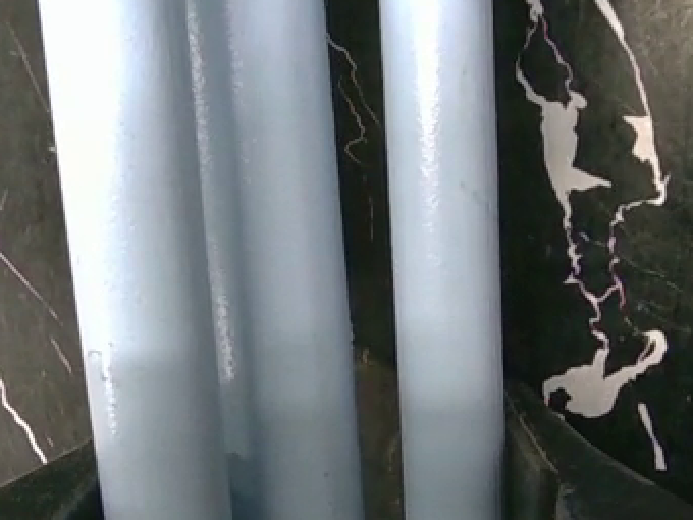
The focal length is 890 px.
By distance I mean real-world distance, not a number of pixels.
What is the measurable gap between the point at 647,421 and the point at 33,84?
0.475ft

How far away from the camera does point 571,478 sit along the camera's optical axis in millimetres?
97

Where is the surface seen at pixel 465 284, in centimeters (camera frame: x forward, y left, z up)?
(11.4, -1.6, -0.3)

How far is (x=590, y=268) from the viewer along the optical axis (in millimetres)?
139

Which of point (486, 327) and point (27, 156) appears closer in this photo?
point (486, 327)

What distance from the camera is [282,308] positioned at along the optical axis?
0.11 m

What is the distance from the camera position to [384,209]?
156 millimetres

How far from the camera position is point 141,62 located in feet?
0.29

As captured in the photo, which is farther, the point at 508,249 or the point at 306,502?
the point at 508,249

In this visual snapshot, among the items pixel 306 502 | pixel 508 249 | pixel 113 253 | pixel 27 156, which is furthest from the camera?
pixel 27 156

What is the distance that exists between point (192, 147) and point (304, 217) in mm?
21

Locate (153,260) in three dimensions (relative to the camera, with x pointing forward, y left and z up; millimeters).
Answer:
(91, 20, 0)

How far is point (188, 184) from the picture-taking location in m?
0.09

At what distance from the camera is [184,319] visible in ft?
0.30

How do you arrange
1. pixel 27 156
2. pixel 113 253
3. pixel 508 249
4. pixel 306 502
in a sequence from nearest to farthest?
pixel 113 253, pixel 306 502, pixel 508 249, pixel 27 156

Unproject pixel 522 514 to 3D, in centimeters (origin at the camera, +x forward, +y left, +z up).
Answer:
(11.4, -2.3, -3.4)

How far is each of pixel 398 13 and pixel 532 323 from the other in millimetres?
58

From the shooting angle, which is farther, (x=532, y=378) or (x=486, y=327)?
(x=532, y=378)

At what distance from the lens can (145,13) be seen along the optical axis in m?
0.09

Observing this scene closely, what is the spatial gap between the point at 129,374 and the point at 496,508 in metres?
0.06

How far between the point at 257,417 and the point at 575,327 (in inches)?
2.29

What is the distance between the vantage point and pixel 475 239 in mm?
115
